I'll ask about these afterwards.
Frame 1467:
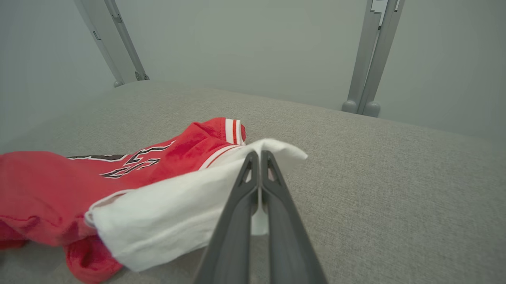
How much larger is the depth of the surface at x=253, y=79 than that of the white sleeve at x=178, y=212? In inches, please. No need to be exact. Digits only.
22

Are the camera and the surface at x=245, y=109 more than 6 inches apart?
Yep.

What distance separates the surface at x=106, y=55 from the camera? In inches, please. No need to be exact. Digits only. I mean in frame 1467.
31

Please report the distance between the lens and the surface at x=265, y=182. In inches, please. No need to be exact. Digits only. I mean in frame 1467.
3

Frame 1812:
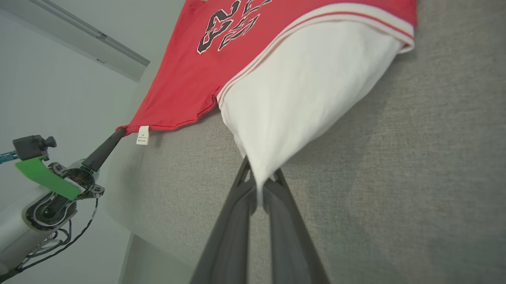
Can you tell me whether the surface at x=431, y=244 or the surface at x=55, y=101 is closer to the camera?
surface at x=431, y=244

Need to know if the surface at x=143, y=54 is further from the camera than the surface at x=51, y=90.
Yep.

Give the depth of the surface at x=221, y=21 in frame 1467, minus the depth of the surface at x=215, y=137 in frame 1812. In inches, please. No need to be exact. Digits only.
14

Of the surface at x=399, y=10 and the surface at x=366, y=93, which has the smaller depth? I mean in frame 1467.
surface at x=399, y=10

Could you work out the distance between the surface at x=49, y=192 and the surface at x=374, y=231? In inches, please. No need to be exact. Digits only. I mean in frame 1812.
15

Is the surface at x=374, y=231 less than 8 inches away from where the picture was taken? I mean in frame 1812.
Yep.

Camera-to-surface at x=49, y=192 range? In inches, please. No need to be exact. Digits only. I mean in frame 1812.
10

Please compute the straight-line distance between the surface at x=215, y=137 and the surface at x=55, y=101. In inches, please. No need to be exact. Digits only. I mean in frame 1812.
36

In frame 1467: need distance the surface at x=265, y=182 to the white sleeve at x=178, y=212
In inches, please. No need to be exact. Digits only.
2

